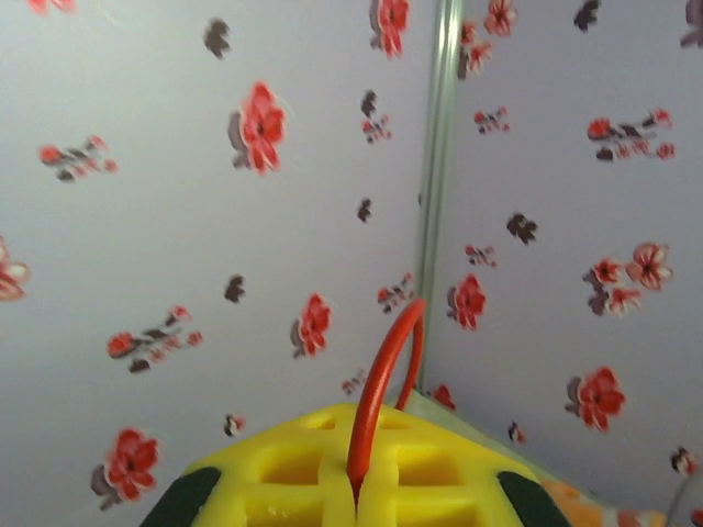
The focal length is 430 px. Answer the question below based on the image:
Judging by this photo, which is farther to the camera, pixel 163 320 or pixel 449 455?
pixel 163 320

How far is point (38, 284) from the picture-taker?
460 millimetres

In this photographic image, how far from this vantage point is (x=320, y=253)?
723 mm

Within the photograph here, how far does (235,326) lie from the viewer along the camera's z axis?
0.65 metres

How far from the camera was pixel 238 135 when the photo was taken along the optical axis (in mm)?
572

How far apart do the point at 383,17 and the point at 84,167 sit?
19.64 inches

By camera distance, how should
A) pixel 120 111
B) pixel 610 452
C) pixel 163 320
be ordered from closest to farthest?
pixel 120 111, pixel 163 320, pixel 610 452

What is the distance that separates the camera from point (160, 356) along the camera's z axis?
1.889ft

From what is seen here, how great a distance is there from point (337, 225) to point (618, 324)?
0.47 m

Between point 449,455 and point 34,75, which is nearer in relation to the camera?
point 449,455

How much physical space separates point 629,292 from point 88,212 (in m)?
0.74

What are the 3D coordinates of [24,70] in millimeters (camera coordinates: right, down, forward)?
(-312, -183, 408)

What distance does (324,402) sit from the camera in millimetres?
826

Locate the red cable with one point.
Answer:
[379,395]

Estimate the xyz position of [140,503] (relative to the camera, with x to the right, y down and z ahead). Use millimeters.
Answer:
(-302, 343, 610)

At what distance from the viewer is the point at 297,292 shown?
711mm

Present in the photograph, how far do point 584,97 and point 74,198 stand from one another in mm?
696

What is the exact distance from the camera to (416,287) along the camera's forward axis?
0.93 metres
